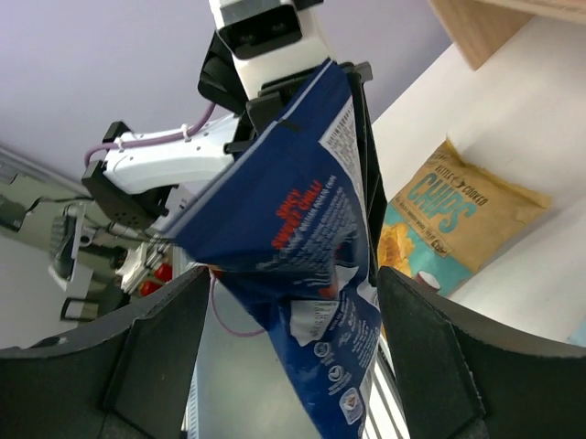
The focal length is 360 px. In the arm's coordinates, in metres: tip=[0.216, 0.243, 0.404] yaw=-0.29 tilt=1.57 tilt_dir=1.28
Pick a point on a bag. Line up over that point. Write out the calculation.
Bag: pixel (456, 212)
Spot straight below the gripper: (320, 285)
Offset right in the image ≈ -0.002 m
Offset up in the image ≈ 0.241 m
Image right, in the arm's axes = (cos(yaw), sin(yaw)) = (cos(-0.29), sin(-0.29)) = (0.958, -0.286)
Image up, in the arm's axes = (-sin(yaw), cos(yaw)) = (0.286, 0.958)
Move = offset right × image right + offset up × image up = -0.002 × (0.958, -0.286) + 0.241 × (0.286, 0.958) = (0.067, 0.231) m
Target = tip + move = (0.216, 0.243) + (0.067, 0.231) = (0.283, 0.474) m
Distance to move = √(0.067² + 0.231²) = 0.241 m
Lined up already (within 0.02 m)? 0.241 ≥ 0.02, so no
